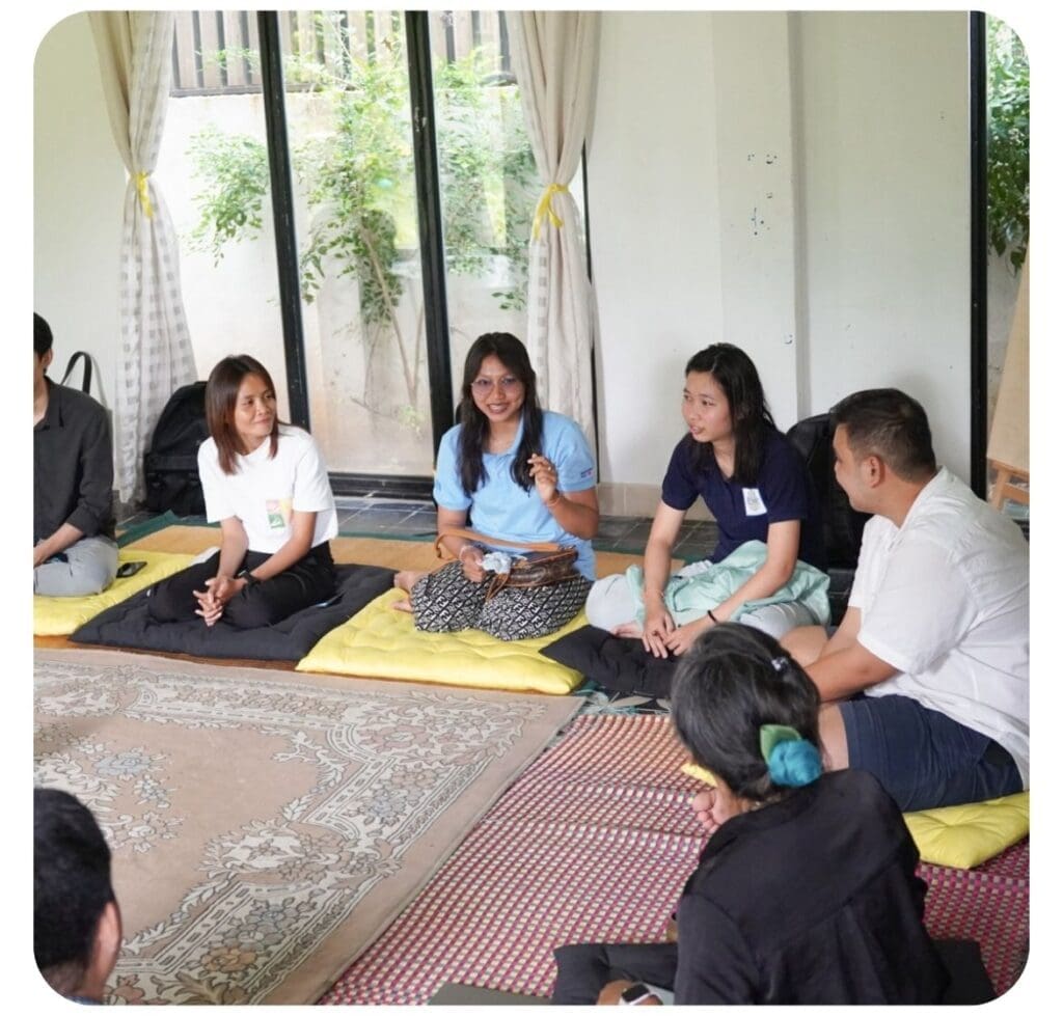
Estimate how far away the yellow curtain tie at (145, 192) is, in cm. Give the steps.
Opposite edges: (142, 172), (147, 217)
Physical size ≈ 18.1 cm
Apparent size = √((147 - 142)² + (217 - 172)²) = 45 px
Focal length ≈ 1450 px
Depth = focal length × physical size / apparent size = 1450 × 18.1 / 45 = 583.2 cm
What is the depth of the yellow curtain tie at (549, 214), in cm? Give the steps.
Opposite edges: (544, 187), (538, 239)
Physical size ≈ 18.8 cm
Apparent size = √((544 - 538)² + (239 - 187)²) = 52 px
Depth = focal length × physical size / apparent size = 1450 × 18.8 / 52 = 524.2 cm
